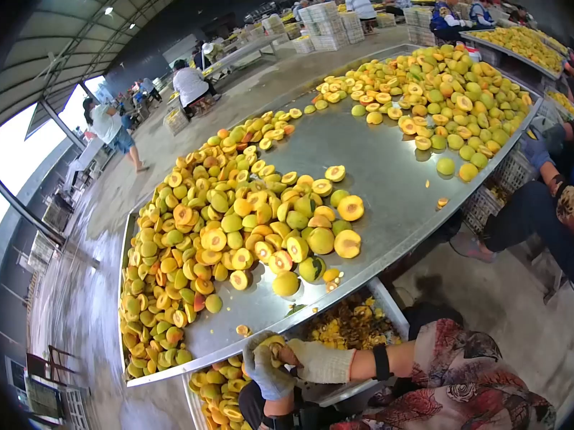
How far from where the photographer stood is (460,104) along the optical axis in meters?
0.55

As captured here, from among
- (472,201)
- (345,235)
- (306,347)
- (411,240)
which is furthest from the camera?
(472,201)

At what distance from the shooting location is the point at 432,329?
26.9cm

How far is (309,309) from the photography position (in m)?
0.43

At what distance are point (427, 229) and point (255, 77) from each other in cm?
357.3

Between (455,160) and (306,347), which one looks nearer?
(306,347)

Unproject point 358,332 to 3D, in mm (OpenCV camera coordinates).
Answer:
(250, 418, 670)

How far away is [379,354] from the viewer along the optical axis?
0.27 meters

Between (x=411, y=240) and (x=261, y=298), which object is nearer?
(x=411, y=240)

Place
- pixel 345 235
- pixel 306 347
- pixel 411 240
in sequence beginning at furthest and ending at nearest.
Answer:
pixel 345 235, pixel 411 240, pixel 306 347

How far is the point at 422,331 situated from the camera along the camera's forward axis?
27.8 centimetres

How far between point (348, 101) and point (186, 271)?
0.98m

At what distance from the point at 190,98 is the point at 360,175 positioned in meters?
3.10

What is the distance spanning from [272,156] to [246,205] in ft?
1.06

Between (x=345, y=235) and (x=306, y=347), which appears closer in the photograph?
(x=306, y=347)

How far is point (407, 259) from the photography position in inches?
29.40

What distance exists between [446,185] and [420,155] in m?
0.14

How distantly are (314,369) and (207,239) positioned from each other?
482 millimetres

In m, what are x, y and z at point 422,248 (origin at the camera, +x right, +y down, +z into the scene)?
(0.525, 0.131, 0.737)

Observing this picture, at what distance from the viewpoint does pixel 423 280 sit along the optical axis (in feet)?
2.33

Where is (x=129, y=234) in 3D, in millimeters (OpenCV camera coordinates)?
(-965, 113, 1091)

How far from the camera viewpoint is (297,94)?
3.723 feet

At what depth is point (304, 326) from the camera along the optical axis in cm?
78.5
